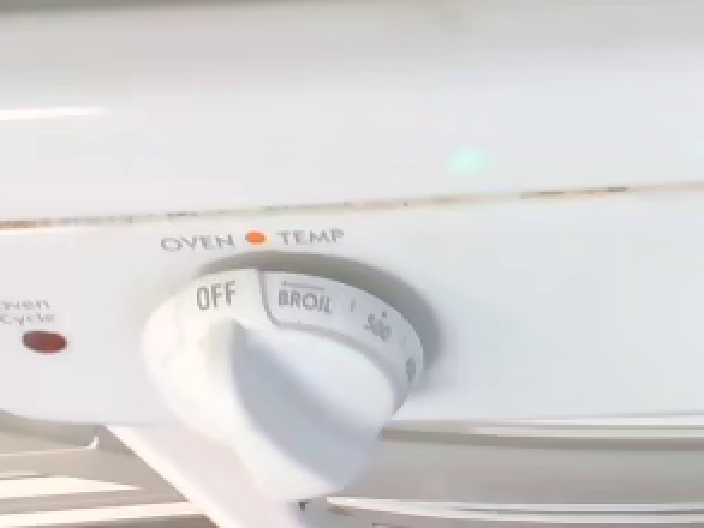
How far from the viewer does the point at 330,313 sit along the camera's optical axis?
0.987ft

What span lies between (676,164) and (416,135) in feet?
0.169

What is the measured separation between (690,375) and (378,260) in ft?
0.287

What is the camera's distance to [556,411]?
1.174ft

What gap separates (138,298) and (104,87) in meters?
0.059

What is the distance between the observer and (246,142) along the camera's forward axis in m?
0.282

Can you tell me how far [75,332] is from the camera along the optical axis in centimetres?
33.2

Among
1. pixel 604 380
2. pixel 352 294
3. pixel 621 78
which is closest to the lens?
pixel 621 78

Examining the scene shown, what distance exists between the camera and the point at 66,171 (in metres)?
0.290

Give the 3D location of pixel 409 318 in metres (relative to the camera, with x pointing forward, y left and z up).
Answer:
(0.324, -0.013, -0.012)

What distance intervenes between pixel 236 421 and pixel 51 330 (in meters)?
0.058

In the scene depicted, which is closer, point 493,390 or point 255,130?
point 255,130

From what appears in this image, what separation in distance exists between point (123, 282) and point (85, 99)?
0.169 feet

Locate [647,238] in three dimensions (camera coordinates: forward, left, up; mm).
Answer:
(297, -62, 5)

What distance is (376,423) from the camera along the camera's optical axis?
32.0cm

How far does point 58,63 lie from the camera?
27.9cm

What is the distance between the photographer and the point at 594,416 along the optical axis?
361 millimetres

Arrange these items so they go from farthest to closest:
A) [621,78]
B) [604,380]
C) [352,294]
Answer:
[604,380] → [352,294] → [621,78]

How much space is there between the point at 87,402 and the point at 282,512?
0.071 meters

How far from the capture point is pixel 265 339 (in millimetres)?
300

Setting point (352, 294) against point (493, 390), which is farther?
point (493, 390)

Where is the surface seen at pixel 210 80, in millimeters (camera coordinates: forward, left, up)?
(275, 26, 34)

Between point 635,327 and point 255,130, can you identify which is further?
point 635,327
